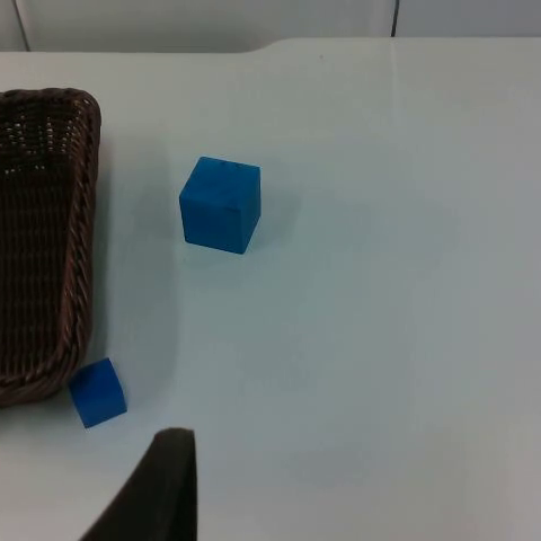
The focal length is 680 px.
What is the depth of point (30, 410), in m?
0.448
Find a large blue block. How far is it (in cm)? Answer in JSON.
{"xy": [221, 204], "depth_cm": 49.5}
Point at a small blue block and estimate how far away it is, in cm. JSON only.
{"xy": [98, 392], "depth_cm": 42.4}
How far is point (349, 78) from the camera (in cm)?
68.0
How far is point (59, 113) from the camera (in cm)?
56.9
